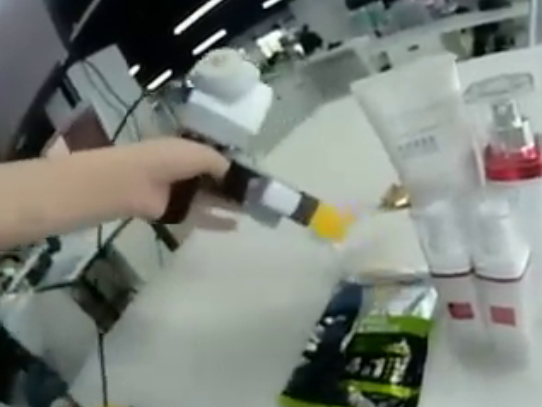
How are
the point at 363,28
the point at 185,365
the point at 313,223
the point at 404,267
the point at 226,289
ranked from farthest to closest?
the point at 363,28, the point at 226,289, the point at 185,365, the point at 404,267, the point at 313,223

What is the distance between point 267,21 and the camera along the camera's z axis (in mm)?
4558

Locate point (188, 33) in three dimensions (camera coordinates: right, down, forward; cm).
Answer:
(-123.3, -240.0, 465.4)

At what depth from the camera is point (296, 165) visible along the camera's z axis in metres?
0.794

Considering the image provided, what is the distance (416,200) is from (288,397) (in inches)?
7.28

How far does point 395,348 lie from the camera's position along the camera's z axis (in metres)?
0.245

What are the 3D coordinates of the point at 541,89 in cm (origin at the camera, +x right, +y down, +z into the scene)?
(47.5, -23.2, 50.7)

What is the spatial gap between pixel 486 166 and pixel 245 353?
0.938 feet

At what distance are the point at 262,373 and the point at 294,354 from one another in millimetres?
36

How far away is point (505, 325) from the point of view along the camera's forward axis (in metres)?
0.166

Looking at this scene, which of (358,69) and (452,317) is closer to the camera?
(452,317)

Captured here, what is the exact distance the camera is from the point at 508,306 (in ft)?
0.515

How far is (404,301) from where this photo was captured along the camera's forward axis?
0.923 feet

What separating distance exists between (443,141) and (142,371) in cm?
43.9

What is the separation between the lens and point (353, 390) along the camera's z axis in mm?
235

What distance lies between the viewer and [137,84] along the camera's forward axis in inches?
177.78

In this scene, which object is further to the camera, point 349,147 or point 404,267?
point 349,147

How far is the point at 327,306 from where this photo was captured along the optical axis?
1.097 feet

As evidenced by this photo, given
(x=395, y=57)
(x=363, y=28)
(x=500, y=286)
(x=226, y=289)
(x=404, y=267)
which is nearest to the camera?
(x=500, y=286)

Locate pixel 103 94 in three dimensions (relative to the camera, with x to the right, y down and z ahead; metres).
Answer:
(-2.157, -1.408, 4.131)

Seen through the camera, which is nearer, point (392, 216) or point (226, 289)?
point (392, 216)

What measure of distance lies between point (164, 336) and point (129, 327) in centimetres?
13.6

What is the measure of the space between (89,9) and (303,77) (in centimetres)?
279.6
